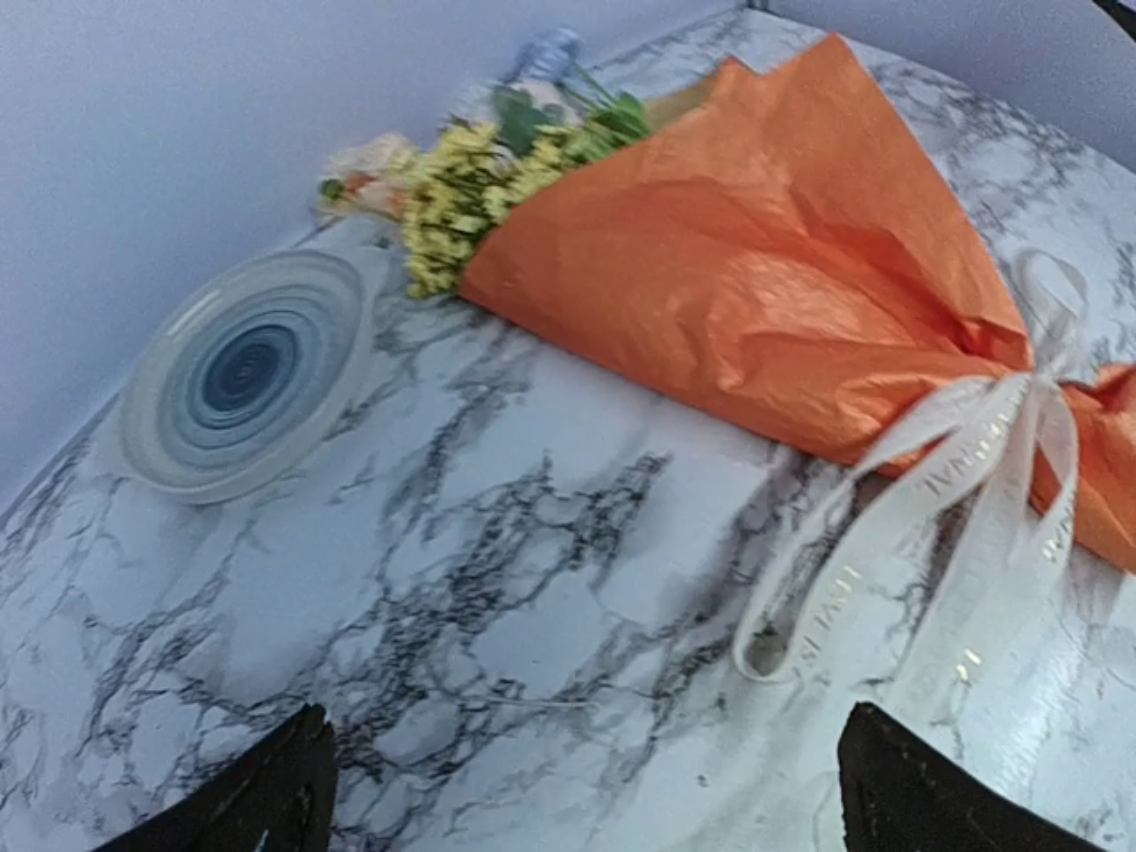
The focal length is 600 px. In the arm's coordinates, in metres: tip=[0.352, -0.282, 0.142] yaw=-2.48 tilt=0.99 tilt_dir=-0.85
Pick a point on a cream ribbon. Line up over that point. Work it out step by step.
Cream ribbon: pixel (991, 425)
Where the gripper would land: (620, 761)
Error right in the picture ≈ 0.166 m
Error up in the picture ≈ 0.110 m
Picture right, in the arm's axes = (cos(yaw), sin(yaw)) = (cos(-2.48), sin(-2.48)) = (-0.789, -0.614)
Picture up, in the arm's axes = (-sin(yaw), cos(yaw)) = (0.614, -0.789)
Move = error right × picture right + error up × picture up = 0.166 × (-0.789, -0.614) + 0.110 × (0.614, -0.789) = (-0.063, -0.189) m
New position = tip + move = (0.352, -0.282) + (-0.063, -0.189) = (0.289, -0.471) m
Length of the move = √((-0.063)² + (-0.189)²) = 0.199 m
Lined up before the move (within 0.02 m)? 0.199 ≥ 0.02, so no
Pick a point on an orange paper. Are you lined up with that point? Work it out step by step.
Orange paper: pixel (774, 265)
Where the gripper would land: (620, 761)
Error right in the picture ≈ 0.086 m
Error up in the picture ≈ 0.206 m
Picture right, in the arm's axes = (cos(yaw), sin(yaw)) = (cos(-2.48), sin(-2.48)) = (-0.789, -0.614)
Picture up, in the arm's axes = (-sin(yaw), cos(yaw)) = (0.614, -0.789)
Move = error right × picture right + error up × picture up = 0.086 × (-0.789, -0.614) + 0.206 × (0.614, -0.789) = (0.059, -0.215) m
New position = tip + move = (0.352, -0.282) + (0.059, -0.215) = (0.411, -0.497) m
Length of the move = √(0.059² + (-0.215)²) = 0.223 m
Lined up (within 0.02 m)? 0.223 ≥ 0.02, so no
